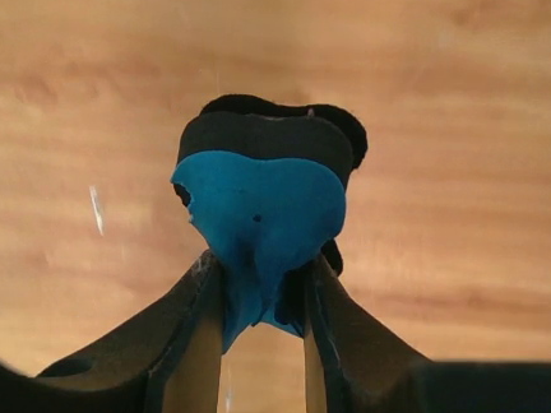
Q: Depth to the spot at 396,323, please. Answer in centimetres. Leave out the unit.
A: 33.4
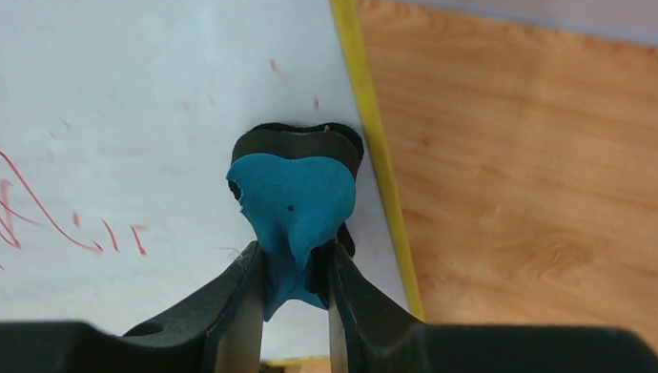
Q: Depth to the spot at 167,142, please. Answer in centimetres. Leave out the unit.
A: 14.3
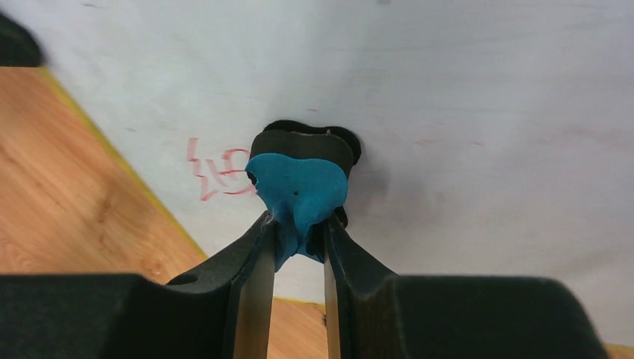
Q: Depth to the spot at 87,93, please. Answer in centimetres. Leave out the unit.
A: 12.8
